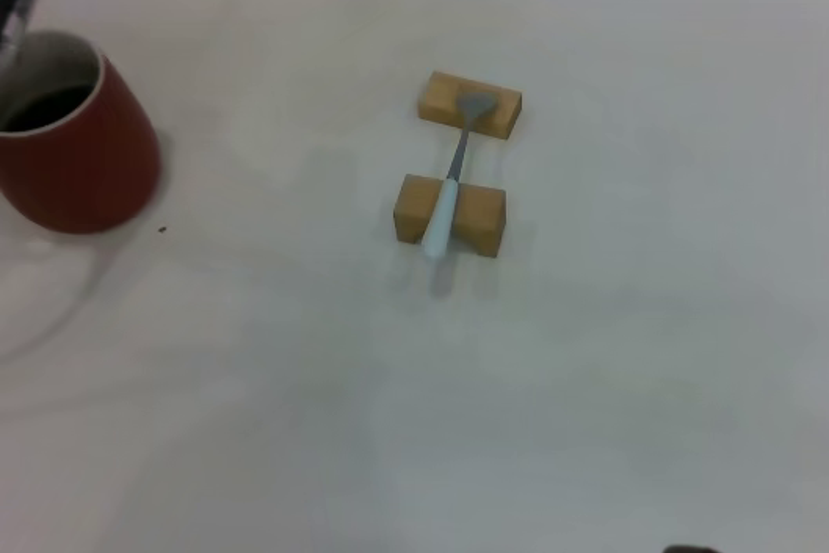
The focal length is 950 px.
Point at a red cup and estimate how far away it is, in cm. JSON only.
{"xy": [79, 151], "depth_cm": 51.1}
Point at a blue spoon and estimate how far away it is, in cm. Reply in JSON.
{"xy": [445, 206], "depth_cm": 52.8}
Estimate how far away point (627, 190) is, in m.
0.58
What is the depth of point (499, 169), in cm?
58.8
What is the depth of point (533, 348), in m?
0.52
